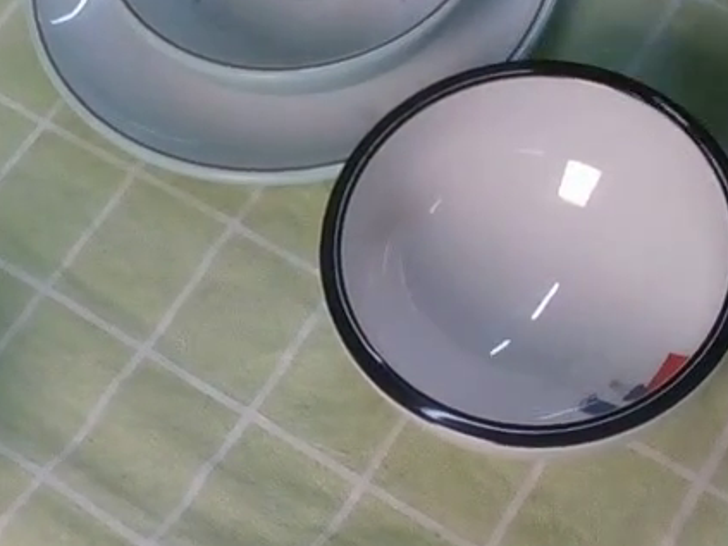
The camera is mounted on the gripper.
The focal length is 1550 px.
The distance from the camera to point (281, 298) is 47.0 cm.
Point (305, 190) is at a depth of 48.4 cm.
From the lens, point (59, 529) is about 44.6 cm away.
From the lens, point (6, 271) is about 48.6 cm away.
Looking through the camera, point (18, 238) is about 49.1 cm away.
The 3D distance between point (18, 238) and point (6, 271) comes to 1.2 cm.
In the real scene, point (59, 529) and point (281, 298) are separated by 9.2 cm, point to point.
